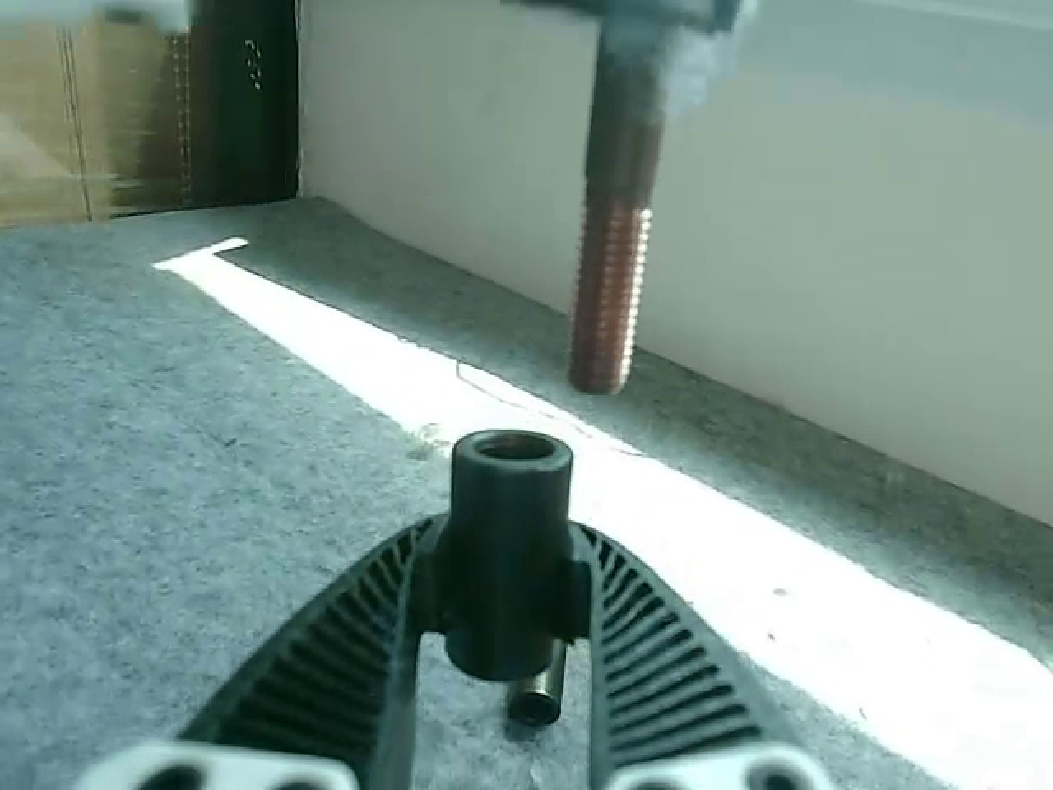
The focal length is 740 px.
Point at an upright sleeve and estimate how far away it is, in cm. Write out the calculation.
Location: (512, 527)
Edge pixels: (503, 430), (503, 680)
Apparent size = 680 − 430 = 250 px
Actual size ≈ 3.7 cm
Depth = focal length × actual size / apparent size = 740 × 3.7 / 250 = 11.0 cm
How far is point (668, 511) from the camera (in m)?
0.383
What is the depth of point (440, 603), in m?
0.110
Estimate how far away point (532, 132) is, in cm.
56.9
